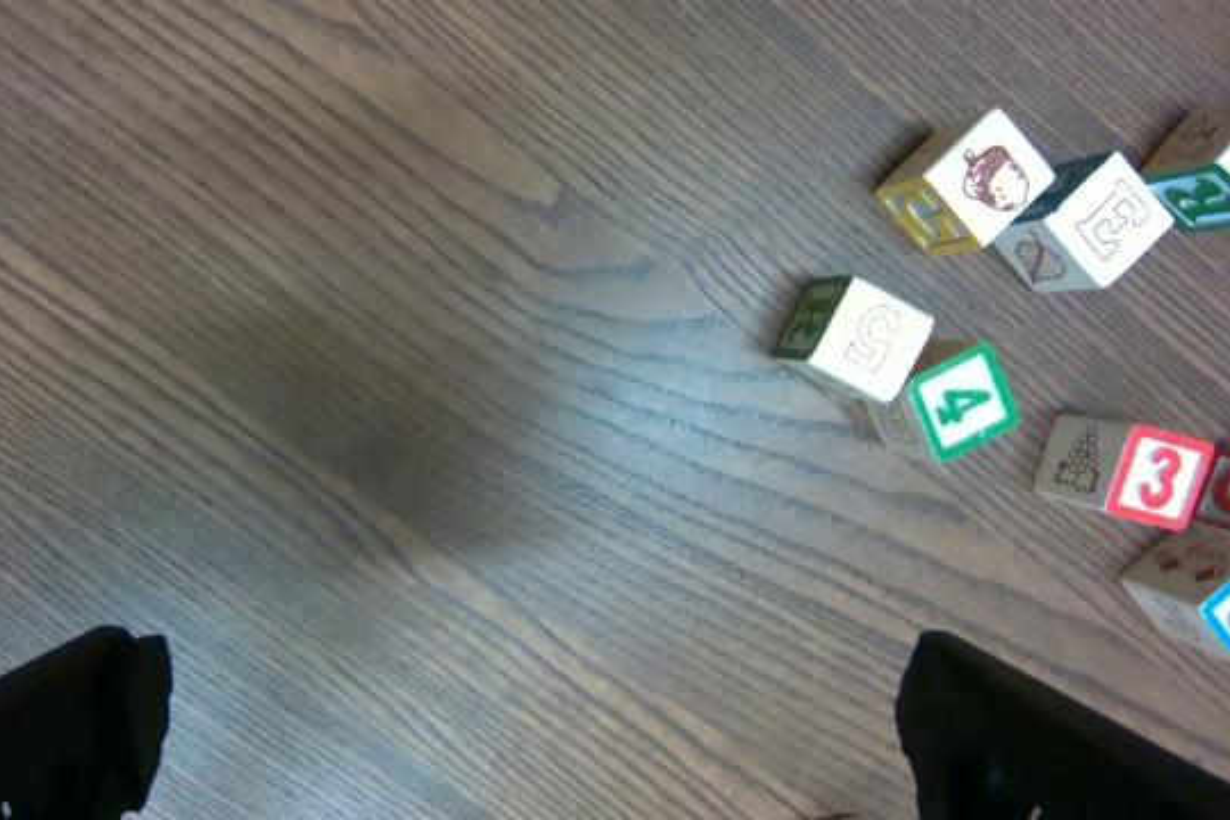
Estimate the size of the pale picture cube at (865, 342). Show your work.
Real size ≈ 4.0 cm
Opposite edges: (797, 305), (911, 367)
Size in the image = √((911 − 797)² + (367 − 305)²) = 130 px
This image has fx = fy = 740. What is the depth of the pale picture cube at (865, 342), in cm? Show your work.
Depth = focal length × real size / size in the image = 740 × 4.0 / 130 = 22.8 cm
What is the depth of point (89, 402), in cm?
24.4
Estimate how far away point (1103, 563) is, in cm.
27.1
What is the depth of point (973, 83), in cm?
24.9
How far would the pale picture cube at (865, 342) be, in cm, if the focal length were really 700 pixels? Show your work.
Depth = focal length × real size / size in the image = 700 × 4.0 / 130 = 21.5 cm
